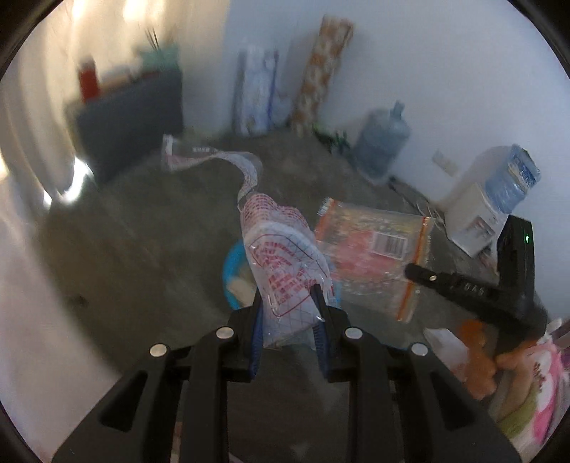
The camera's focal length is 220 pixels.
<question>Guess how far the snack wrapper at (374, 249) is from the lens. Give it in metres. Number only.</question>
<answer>0.249</answer>
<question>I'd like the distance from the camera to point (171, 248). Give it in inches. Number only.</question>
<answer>25.3</answer>
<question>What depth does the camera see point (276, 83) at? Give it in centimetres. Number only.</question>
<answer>92.8</answer>
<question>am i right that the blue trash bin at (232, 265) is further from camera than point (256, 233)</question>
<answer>Yes</answer>
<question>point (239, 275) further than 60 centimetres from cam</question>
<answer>No</answer>
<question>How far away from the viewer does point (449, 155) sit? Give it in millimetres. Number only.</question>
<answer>952</answer>
